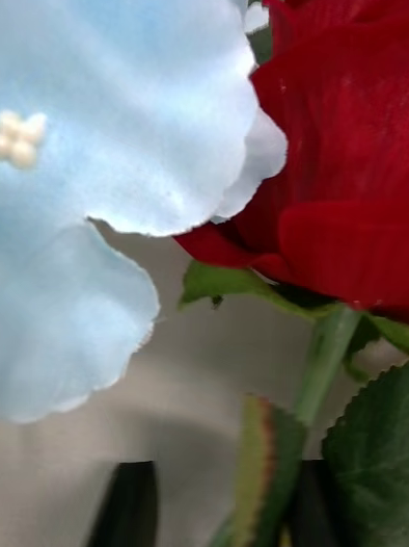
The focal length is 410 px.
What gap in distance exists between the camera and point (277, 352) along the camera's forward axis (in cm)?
10.9

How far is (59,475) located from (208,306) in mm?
59

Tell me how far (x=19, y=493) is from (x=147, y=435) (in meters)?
0.04

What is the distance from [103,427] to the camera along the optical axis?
109 millimetres

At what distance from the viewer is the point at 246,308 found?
111 millimetres

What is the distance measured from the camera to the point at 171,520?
105 millimetres

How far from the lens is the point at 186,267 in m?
0.11

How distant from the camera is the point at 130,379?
110mm

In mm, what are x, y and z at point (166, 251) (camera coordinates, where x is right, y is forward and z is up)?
(-11, 115, 6)

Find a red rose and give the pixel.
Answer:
[370,125]

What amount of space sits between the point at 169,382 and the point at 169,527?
36 millimetres

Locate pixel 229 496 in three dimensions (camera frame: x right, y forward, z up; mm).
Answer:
(7, 104, -57)

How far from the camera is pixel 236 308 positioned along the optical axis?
111 millimetres

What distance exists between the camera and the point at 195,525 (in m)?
0.10

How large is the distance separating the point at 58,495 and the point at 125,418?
26mm
